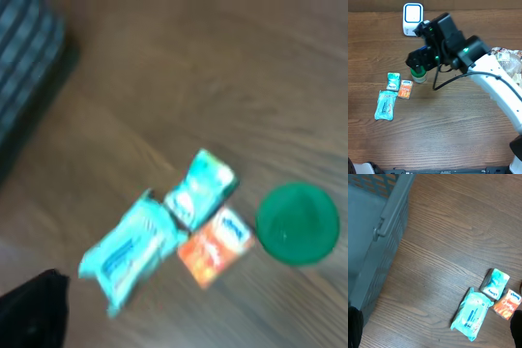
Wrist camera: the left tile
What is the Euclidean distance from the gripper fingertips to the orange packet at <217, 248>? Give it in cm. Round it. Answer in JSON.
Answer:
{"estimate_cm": 22}
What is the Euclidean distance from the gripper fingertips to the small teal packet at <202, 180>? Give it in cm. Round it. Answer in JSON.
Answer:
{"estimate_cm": 24}
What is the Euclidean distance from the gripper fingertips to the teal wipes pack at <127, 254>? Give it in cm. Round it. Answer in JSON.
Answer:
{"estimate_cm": 28}
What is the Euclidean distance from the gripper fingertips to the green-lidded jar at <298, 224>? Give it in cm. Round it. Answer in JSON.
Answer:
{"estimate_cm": 16}
